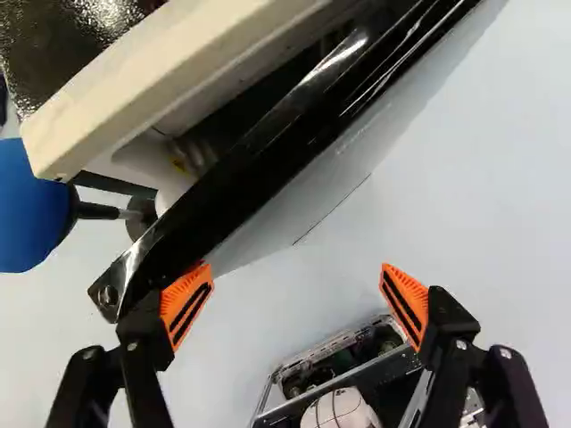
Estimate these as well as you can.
Where along the depth axis is pixel (436,183), counting from the camera? Measure in metres. Digits only.

0.870

Is pixel (505,299) more in the foreground than pixel (467,366)? (yes/no)

No

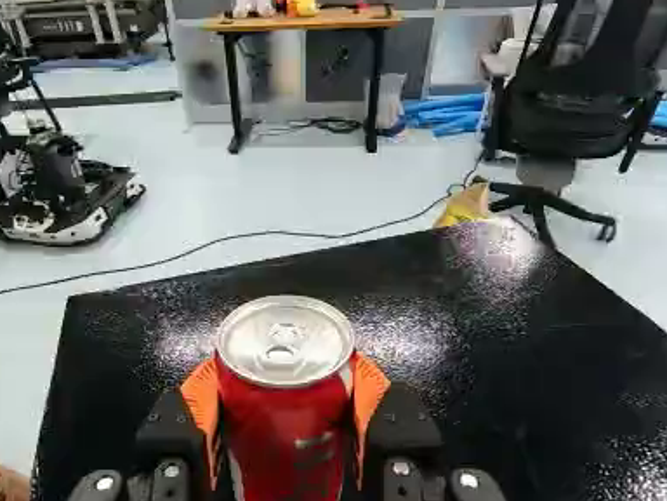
Where along the depth axis is pixel (59,228), counting from the camera? Measure in metres. Digits only.

1.703

Is pixel (129,428) more in the foreground than pixel (473,122)? (yes/no)

Yes

